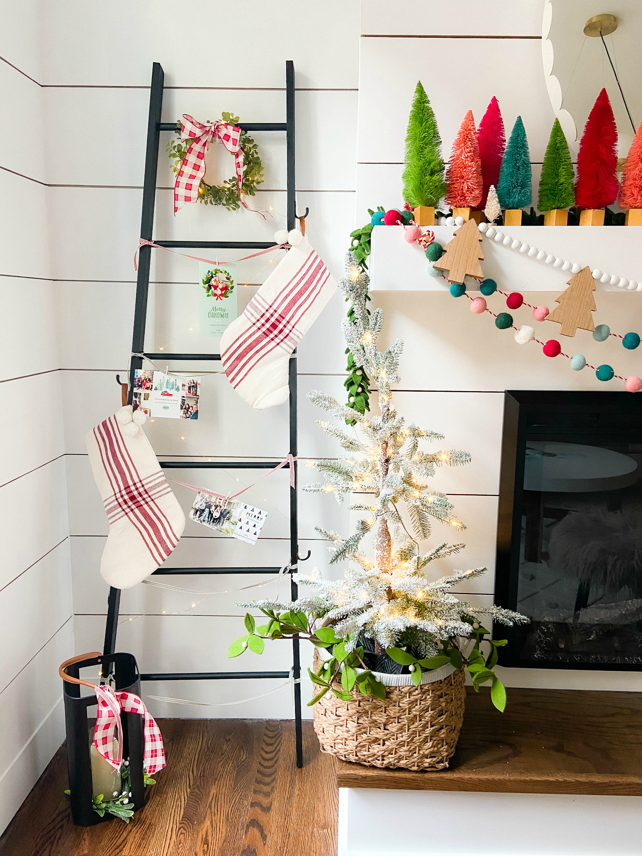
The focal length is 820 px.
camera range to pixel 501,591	2.26 m
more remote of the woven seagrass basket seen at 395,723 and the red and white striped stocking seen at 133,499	the red and white striped stocking
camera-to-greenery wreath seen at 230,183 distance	2.20 m
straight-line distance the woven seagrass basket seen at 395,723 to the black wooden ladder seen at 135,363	1.15 m
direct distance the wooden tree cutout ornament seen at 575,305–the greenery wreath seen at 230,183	0.96 m
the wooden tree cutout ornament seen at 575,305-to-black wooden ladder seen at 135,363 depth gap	0.32 m
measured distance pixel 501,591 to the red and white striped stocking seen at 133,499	1.05 m
